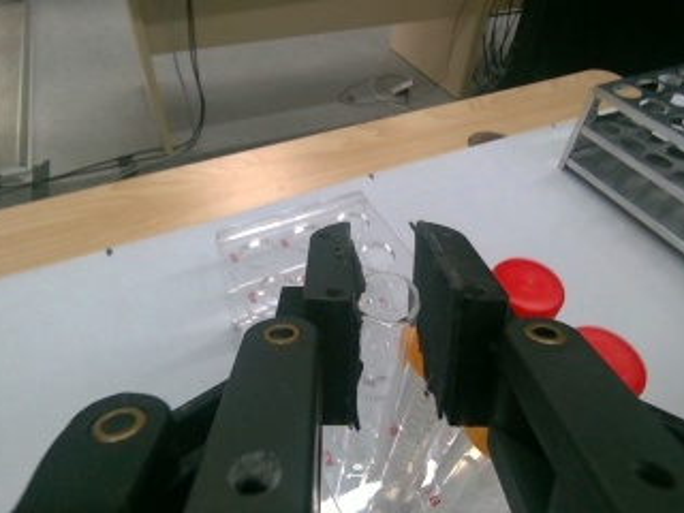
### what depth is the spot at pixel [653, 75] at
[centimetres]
Approx. 35.6 cm.

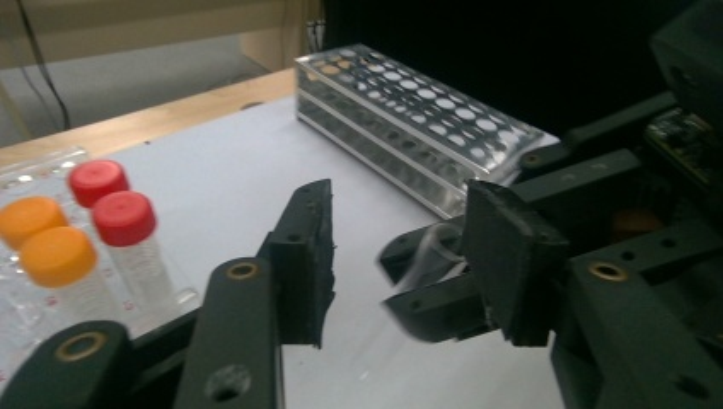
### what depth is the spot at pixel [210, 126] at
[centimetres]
Approx. 41.3 cm.

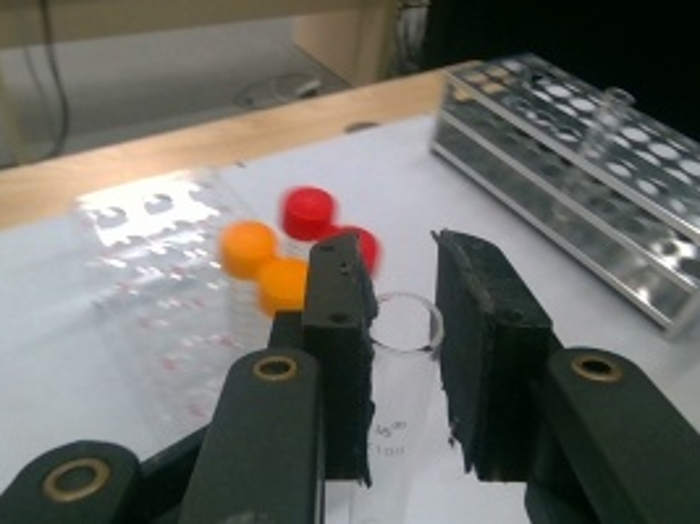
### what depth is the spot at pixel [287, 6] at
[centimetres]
Approx. 161.4 cm.

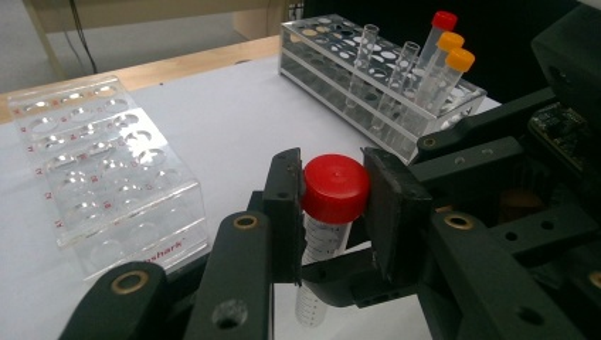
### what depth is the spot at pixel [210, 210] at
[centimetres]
Approx. 26.7 cm.

